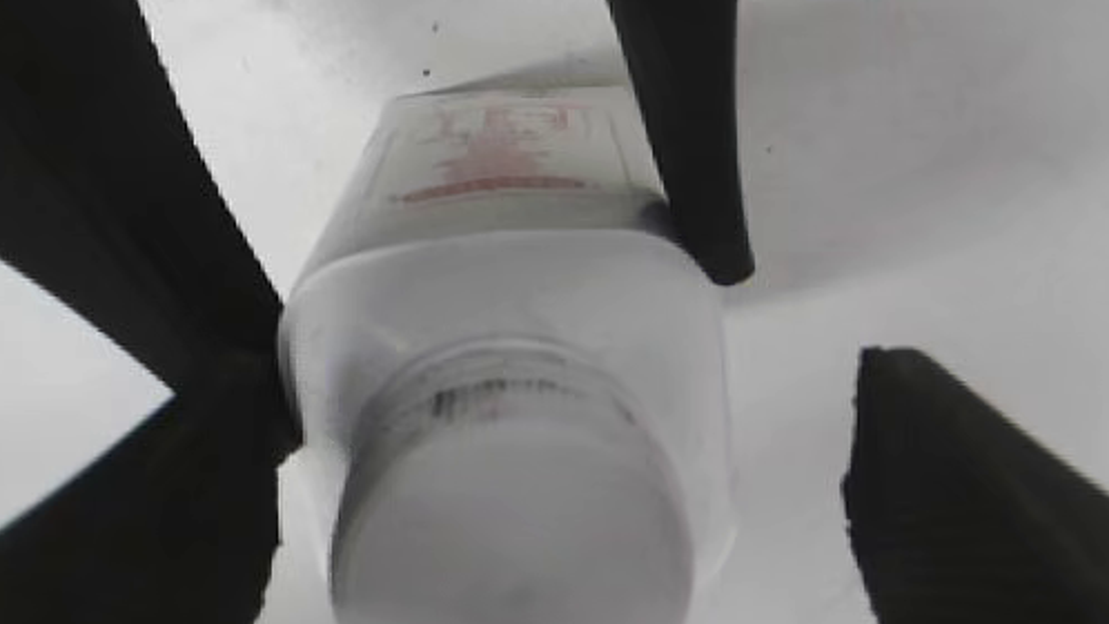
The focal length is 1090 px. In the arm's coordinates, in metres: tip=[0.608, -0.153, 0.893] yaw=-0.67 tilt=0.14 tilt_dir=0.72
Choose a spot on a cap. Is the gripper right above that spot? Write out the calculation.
Cap: at (508, 576)
Spot straight below the gripper: (568, 440)
Offset right in the image ≈ -0.007 m
Offset up in the image ≈ -0.008 m
Image right, in the arm's axes = (cos(yaw), sin(yaw)) = (cos(-0.67), sin(-0.67)) = (0.784, -0.621)
Image up, in the arm's axes = (-sin(yaw), cos(yaw)) = (0.621, 0.784)
Move = offset right * image right + offset up * image up = -0.007 * (0.784, -0.621) + (-0.008) * (0.621, 0.784) = (-0.010, -0.002) m
Goal = tip + move = (0.608, -0.153) + (-0.010, -0.002) = (0.598, -0.155) m
Length of the move = sqrt((-0.010)^2 + (-0.002)^2) = 0.010 m
Lined up (within 0.02 m)? 0.010 < 0.02, so yes
